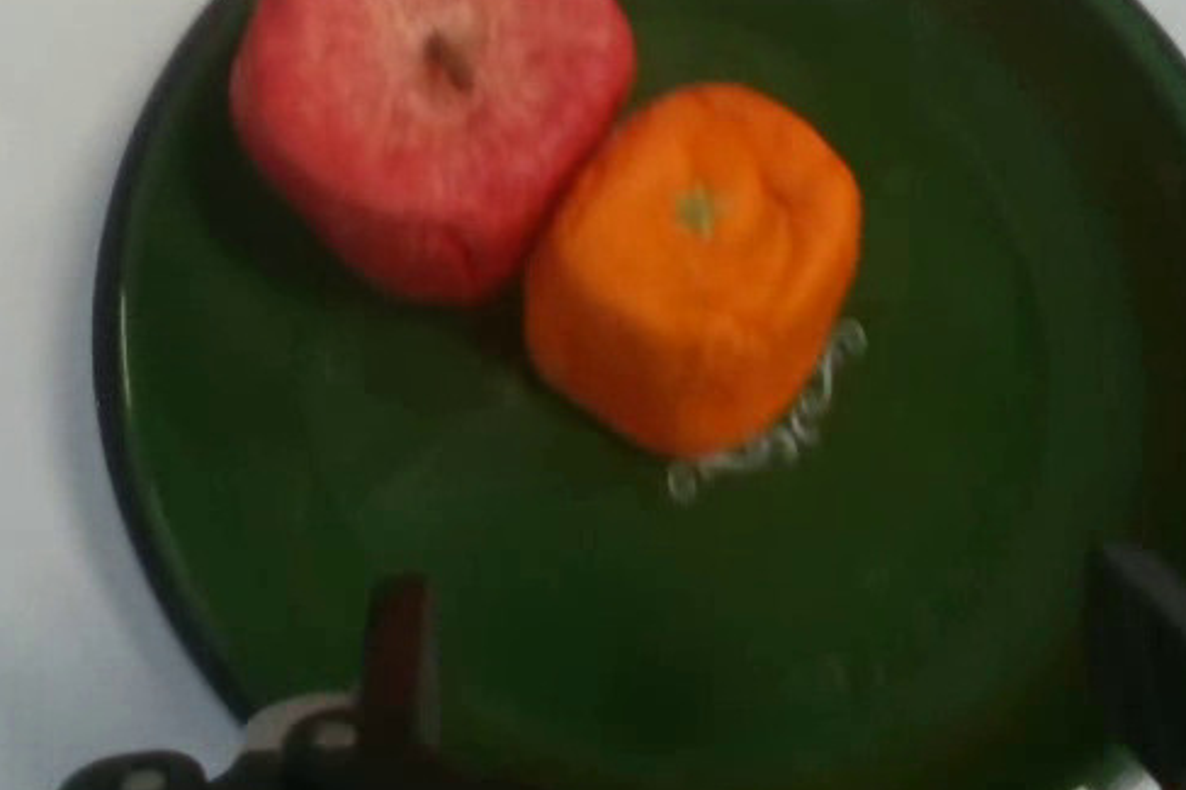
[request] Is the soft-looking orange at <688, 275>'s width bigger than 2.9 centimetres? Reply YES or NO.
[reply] YES.
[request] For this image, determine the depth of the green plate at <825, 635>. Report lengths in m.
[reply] 0.28 metres.
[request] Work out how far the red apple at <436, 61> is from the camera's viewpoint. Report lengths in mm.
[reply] 260 millimetres.
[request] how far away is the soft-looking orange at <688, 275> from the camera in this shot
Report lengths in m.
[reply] 0.25 metres.
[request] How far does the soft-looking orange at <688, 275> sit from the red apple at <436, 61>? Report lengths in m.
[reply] 0.06 metres.
